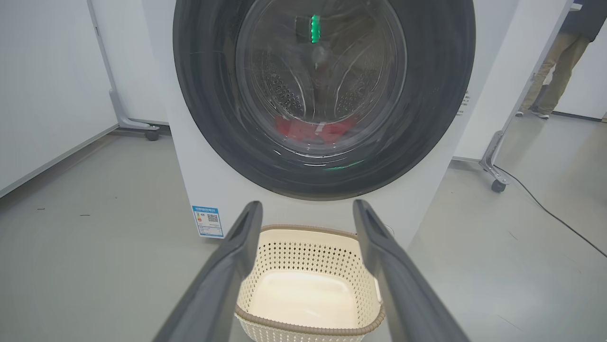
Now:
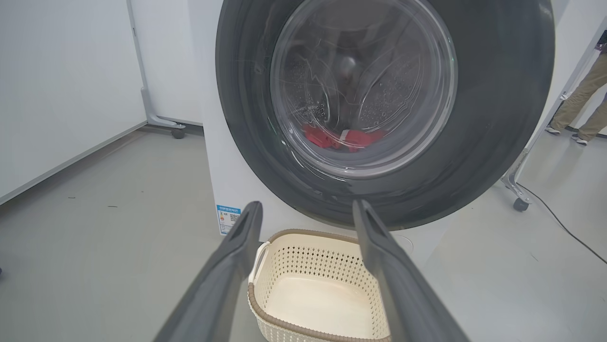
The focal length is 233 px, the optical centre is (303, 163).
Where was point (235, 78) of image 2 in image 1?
[198, 71]
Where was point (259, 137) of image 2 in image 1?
[229, 132]
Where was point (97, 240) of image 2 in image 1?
[70, 250]
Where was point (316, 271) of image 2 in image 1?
[299, 266]
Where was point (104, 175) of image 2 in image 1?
[75, 183]
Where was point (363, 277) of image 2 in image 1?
[346, 267]
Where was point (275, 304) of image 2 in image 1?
[259, 302]
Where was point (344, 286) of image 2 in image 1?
[329, 278]
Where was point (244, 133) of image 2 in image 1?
[213, 128]
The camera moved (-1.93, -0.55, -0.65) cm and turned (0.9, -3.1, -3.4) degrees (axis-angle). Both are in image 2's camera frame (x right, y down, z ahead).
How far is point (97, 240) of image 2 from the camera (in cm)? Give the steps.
Same point in image 1: (70, 250)
Lens distortion: too large to triangulate
Depth by eye ≈ 45.9 cm
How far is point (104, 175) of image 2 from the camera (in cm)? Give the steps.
Same point in image 1: (75, 183)
Lens distortion: too large to triangulate
Depth by eye ≈ 59.8 cm
